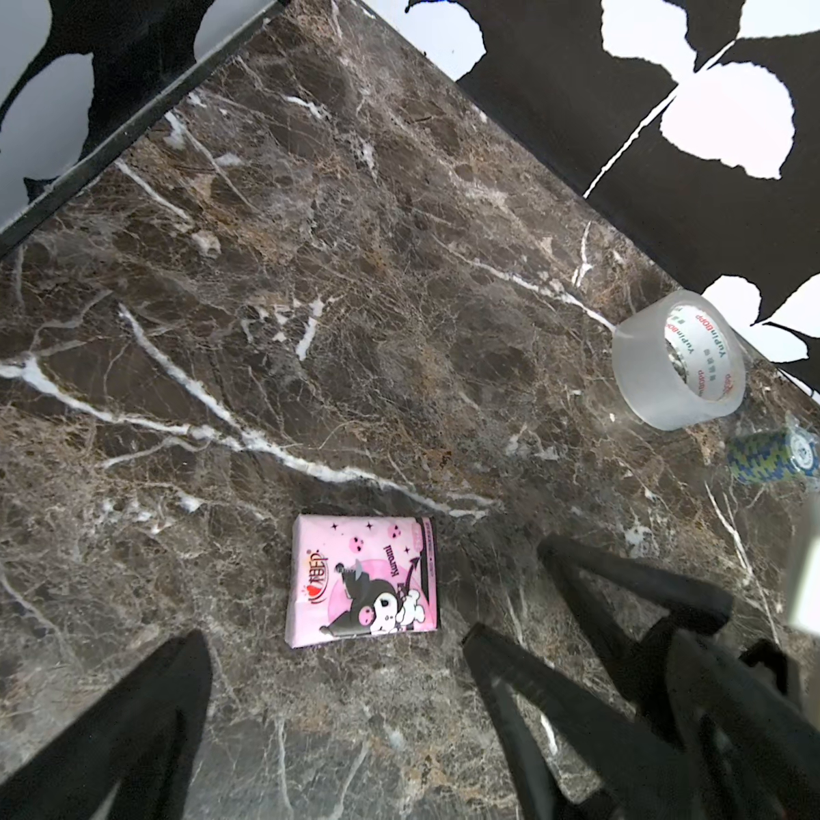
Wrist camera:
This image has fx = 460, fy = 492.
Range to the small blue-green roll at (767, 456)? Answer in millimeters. Its depth is about 375mm.
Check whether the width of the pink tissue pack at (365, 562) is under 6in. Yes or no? Yes
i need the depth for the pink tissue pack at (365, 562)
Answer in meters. I'd say 0.222m.
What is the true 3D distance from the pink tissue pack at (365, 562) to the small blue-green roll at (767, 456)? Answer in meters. Roughly 0.338m in a straight line.
